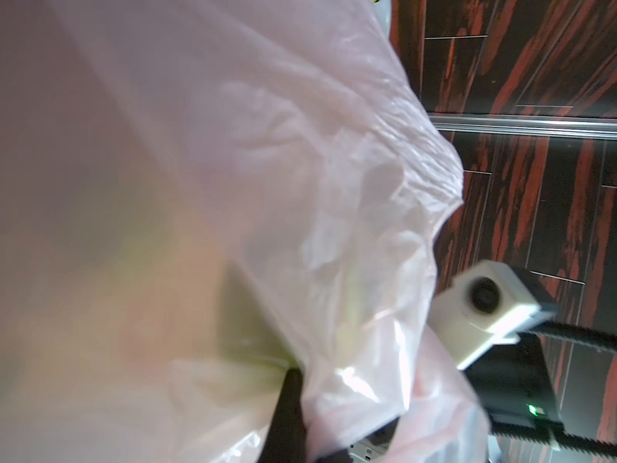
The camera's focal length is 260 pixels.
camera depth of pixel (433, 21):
0.505m.
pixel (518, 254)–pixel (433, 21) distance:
0.546m.
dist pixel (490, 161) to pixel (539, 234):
0.211m.
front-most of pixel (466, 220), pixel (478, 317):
Pixel (478, 317).
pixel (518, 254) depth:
0.674m.
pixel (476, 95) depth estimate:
0.665m.
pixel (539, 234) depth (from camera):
0.667m.
